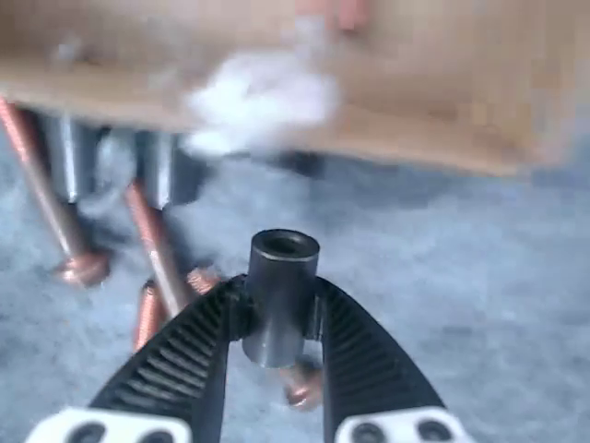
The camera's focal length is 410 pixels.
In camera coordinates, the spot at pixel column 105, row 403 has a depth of 79 mm.
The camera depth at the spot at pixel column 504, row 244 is 155 mm.
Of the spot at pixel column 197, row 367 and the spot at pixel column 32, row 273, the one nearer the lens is the spot at pixel column 197, row 367.
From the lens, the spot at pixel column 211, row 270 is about 163 mm away.
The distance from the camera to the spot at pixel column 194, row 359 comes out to 94 mm.
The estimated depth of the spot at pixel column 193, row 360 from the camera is 94 mm.
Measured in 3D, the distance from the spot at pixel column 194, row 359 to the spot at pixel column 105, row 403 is 20 mm.
